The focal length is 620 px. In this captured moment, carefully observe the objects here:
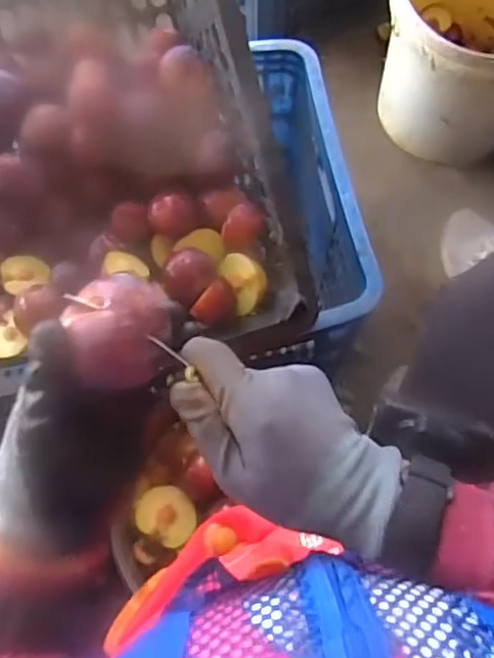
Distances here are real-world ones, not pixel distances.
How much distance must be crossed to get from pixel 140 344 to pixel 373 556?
16.3cm

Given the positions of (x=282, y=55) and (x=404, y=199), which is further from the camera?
(x=404, y=199)

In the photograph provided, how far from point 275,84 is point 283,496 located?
0.62 m

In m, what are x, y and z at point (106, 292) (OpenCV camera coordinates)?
(-0.076, -0.021, 0.336)

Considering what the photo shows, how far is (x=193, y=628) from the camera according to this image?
0.31 meters

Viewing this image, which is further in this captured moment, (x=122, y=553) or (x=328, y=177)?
(x=328, y=177)

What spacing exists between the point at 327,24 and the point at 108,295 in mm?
859

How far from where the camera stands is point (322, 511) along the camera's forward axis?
33.9 cm

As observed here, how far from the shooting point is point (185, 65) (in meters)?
0.63

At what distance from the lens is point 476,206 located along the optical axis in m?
0.96

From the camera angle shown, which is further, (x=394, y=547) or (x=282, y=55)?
(x=282, y=55)

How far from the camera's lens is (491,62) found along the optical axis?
0.76 meters

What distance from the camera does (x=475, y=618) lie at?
29.9 cm

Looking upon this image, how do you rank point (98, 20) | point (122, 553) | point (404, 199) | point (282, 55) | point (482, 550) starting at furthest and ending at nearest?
point (404, 199)
point (282, 55)
point (98, 20)
point (122, 553)
point (482, 550)

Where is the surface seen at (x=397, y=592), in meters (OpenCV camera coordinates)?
(0.072, 0.124, 0.315)

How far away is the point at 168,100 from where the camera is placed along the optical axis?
2.097 ft

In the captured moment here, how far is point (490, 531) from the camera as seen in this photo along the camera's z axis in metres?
0.34

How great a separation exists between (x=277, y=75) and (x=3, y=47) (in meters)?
0.34

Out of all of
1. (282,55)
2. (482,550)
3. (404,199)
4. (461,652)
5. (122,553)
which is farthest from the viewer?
(404,199)

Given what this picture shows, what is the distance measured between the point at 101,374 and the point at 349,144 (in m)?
0.86

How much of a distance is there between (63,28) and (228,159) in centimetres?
26.4

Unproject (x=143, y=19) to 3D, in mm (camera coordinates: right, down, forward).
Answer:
(-121, -361, 693)

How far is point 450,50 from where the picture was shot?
78.7cm
